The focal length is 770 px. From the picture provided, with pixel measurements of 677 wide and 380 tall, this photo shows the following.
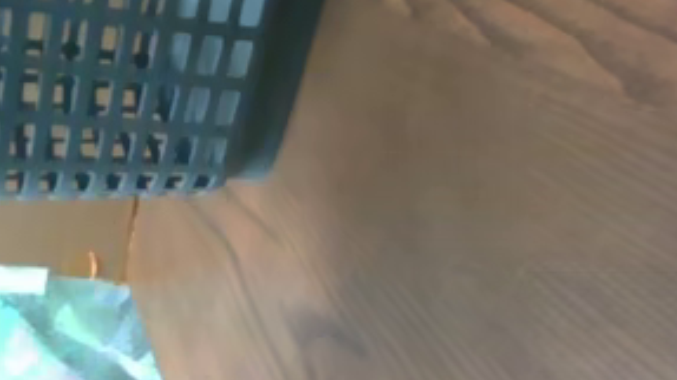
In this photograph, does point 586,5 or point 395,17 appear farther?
point 395,17

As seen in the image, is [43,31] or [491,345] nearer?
[491,345]

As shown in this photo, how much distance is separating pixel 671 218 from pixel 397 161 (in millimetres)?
178

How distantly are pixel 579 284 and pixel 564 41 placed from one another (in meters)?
0.099

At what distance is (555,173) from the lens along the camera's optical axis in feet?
1.074

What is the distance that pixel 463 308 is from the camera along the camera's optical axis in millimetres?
370

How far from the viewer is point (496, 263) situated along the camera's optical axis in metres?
0.353

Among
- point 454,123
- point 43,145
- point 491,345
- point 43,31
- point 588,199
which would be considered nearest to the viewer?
point 588,199

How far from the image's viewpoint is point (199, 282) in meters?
0.724

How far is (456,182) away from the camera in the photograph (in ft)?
1.264

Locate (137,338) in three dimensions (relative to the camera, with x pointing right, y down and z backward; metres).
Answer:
(-0.290, 0.215, -1.071)

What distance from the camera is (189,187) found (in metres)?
0.560

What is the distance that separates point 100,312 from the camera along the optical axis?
3.392ft

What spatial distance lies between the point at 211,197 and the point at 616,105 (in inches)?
18.46

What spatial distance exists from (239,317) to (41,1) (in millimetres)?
299

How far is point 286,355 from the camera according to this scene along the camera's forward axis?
0.536 m

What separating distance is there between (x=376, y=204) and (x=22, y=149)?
233 millimetres

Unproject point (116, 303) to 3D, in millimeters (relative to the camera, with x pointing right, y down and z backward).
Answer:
(-311, 159, -1037)

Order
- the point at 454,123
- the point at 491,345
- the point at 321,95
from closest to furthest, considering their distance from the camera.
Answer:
the point at 491,345
the point at 454,123
the point at 321,95

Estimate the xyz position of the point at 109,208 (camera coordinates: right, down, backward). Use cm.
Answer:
(-30.1, 2.5, -97.6)

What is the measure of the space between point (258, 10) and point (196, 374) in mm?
362

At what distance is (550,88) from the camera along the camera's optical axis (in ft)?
1.101

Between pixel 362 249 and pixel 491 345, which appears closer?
pixel 491 345
